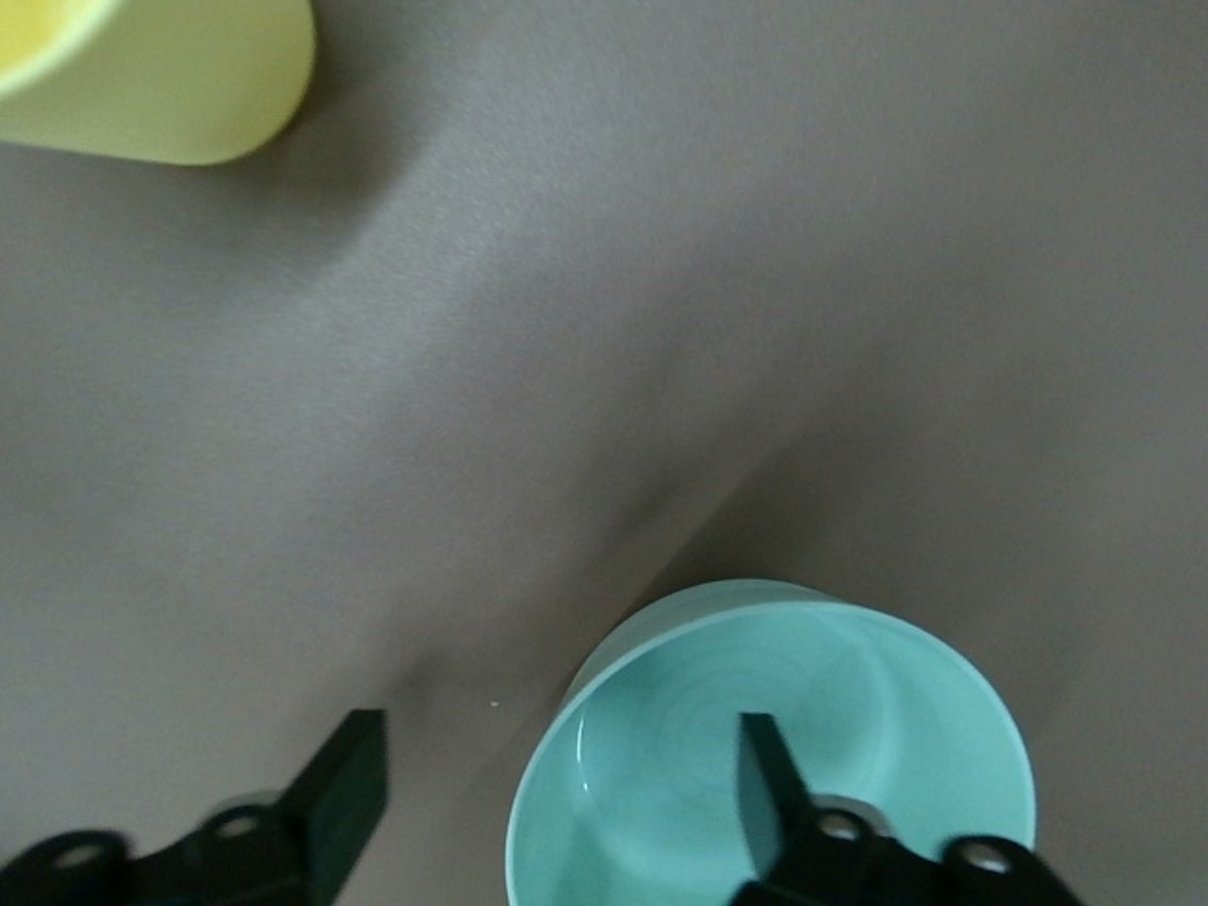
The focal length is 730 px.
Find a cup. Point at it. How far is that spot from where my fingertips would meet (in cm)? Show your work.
Where the fingertips would meet: at (563, 737), depth ≈ 16.4 cm
Cup: at (627, 816), depth ≈ 19.7 cm
Ahead = object depth - fingertip depth = 19.7 - 16.4 = 3.3 cm
Right of the fingertips ≈ 1.5 cm
Down from the fingertips ≈ 3.4 cm
Total distance = sqrt(ahead^2 + right^2 + down^2) = sqrt(3.3^2 + 1.5^2 + 3.4^2) = 5.0 cm
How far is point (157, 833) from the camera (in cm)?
19.4
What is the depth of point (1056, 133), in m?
0.171
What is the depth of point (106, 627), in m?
0.181
